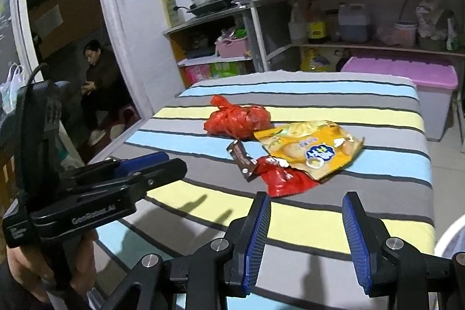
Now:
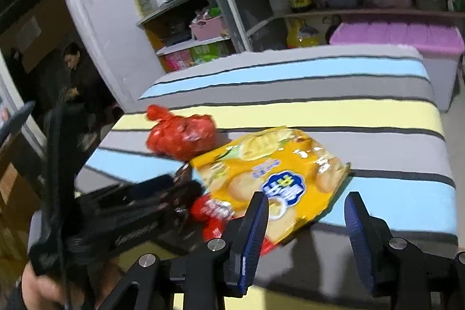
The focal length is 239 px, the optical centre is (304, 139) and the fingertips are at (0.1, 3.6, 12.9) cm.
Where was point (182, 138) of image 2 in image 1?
[245, 119]
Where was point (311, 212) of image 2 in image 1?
[339, 165]
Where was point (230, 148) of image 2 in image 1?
[281, 129]
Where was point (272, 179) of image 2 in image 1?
[313, 148]
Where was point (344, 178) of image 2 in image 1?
[359, 148]
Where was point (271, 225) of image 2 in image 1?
[313, 172]
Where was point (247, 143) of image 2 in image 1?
[294, 126]
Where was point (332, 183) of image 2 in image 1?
[352, 151]
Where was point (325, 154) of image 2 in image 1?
[347, 134]
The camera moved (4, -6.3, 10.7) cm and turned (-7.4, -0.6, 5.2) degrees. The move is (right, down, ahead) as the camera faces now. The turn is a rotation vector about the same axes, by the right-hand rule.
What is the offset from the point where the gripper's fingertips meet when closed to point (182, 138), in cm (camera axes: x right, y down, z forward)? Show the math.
Same point in image 1: (245, 119)
Lens distortion: too large to triangulate
Depth: about 22.4 cm
Right of the camera: about -12.7 cm
Down from the camera: about -0.1 cm
Offset = (right, down, depth) - fingertips = (-12.7, -0.1, 22.4) - (0.1, 3.6, 12.9) = (-12.8, -3.7, 9.5) cm
Between the fingers? no
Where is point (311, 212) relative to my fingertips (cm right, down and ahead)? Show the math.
Same point in image 1: (339, 165)
Lens distortion: small
With the camera's turn undone = (339, 165) rotated by (7.4, 0.6, -5.2) degrees = (342, 131)
Parallax in y = 131 - 212 = -81 px
Pixels from centre = 131 - 139 = -8 px
Depth = (focal length * move down - pixels from centre * move ahead) / parallax = (239 * (-6.3) - (-8) * 10.7) / (-81) = (-1505.7 - (-85.6)) / (-81) = -1420.1 / (-81) = 17.5 cm
Right of the camera: about 0.5 cm
Down from the camera: about 5.5 cm
Offset = (right, down, depth) - fingertips = (0.5, 5.5, 17.5) - (0.1, 3.6, 12.9) = (0.4, 1.9, 4.6) cm
Between the fingers? no
